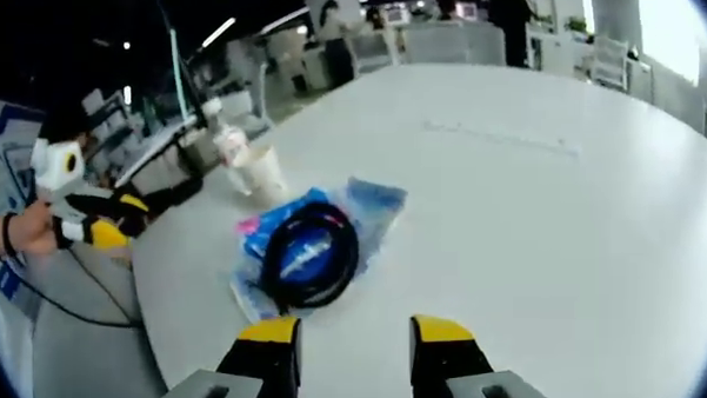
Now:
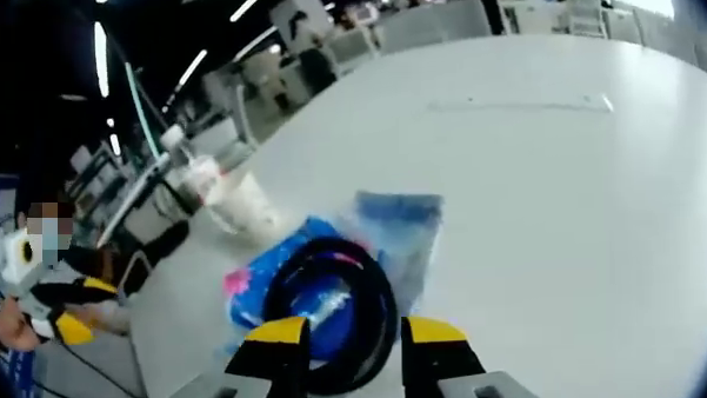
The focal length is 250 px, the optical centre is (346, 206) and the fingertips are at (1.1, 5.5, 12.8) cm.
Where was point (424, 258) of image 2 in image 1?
[384, 229]
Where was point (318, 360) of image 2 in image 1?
[299, 285]
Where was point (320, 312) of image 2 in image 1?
[307, 253]
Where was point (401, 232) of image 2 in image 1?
[374, 210]
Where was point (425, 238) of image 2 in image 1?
[389, 217]
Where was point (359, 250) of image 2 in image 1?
[342, 215]
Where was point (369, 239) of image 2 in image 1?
[351, 211]
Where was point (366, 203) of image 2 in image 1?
[353, 187]
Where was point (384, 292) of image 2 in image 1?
[353, 247]
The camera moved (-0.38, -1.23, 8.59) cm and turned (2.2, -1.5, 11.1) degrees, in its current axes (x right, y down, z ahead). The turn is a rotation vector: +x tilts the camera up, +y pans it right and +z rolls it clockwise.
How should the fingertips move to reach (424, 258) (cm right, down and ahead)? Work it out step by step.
Same point in image 1: (384, 229)
Lens distortion: too large to triangulate
Depth ≈ 16.3 cm
Right of the camera ≈ 5.3 cm
Down from the camera ≈ 3.6 cm
Offset = (right, down, depth) − fingertips = (5.3, 3.6, 16.3) − (1.1, 5.5, 12.8) = (4.2, -1.9, 3.5) cm
Between the fingers? no
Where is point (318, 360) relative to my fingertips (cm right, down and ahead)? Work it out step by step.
Same point in image 1: (299, 285)
Lens distortion: too large to triangulate
Depth ≈ 14.7 cm
Right of the camera ≈ -1.9 cm
Down from the camera ≈ 10.6 cm
Offset = (right, down, depth) − fingertips = (-1.9, 10.6, 14.7) − (1.1, 5.5, 12.8) = (-3.0, 5.1, 1.9) cm
Between the fingers? no
